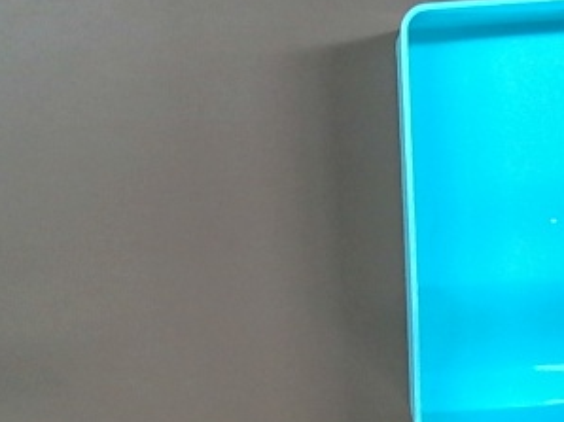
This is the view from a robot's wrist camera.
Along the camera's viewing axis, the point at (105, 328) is 0.57 m out.
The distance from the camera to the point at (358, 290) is 0.55 m.
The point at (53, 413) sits 0.58 m from the camera.
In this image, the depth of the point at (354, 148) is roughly 0.53 m.
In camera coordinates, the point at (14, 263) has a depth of 0.56 m.
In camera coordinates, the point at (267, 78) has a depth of 0.53 m.
